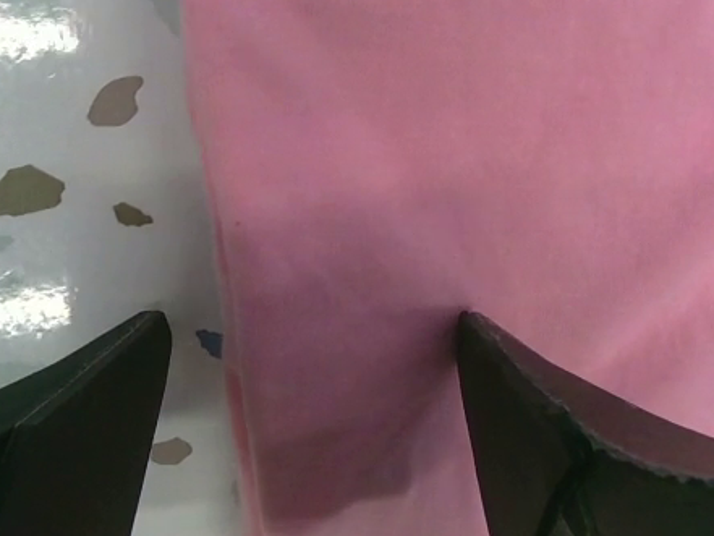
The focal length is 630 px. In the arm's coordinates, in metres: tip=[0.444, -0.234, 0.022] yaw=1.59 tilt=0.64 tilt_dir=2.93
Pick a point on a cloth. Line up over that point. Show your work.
Cloth: pixel (556, 114)
Going straight down, the gripper lands at: (310, 324)
Offset right in the picture ≈ 0.052 m
Offset up in the picture ≈ 0.049 m
Picture right, in the arm's axes = (cos(yaw), sin(yaw)) = (cos(1.59), sin(1.59)) = (-0.019, 1.000)
Picture up, in the arm's axes = (-sin(yaw), cos(yaw)) = (-1.000, -0.019)
Move = offset right × picture right + offset up × picture up = 0.052 × (-0.019, 1.000) + 0.049 × (-1.000, -0.019) = (-0.050, 0.051) m
Goal = tip + move = (0.444, -0.234) + (-0.050, 0.051) = (0.394, -0.183) m
Distance to move = √((-0.050)² + 0.051²) = 0.071 m
Lined up already (within 0.02 m)? 0.071 ≥ 0.02, so no
